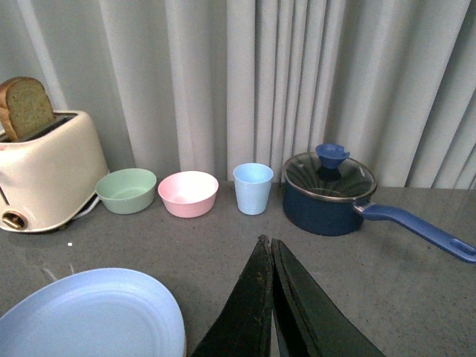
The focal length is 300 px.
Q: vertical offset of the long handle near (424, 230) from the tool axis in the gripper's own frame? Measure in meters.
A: down by 0.191 meters
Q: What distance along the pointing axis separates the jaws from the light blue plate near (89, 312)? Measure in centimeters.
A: 16.4 centimeters
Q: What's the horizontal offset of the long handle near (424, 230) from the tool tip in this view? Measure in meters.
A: right by 0.248 meters
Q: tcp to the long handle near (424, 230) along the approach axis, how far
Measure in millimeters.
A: 243 millimeters
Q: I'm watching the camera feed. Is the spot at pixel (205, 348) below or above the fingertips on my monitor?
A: below
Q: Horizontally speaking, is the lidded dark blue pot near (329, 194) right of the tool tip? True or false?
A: true
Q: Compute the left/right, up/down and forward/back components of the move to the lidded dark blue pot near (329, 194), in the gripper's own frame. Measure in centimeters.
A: right by 14.2 centimeters, down by 19.5 centimeters and forward by 34.1 centimeters
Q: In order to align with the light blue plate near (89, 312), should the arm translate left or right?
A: left
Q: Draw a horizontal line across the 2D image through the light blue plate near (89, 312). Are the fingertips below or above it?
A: above
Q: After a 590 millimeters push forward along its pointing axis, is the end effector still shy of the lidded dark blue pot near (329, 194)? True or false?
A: false
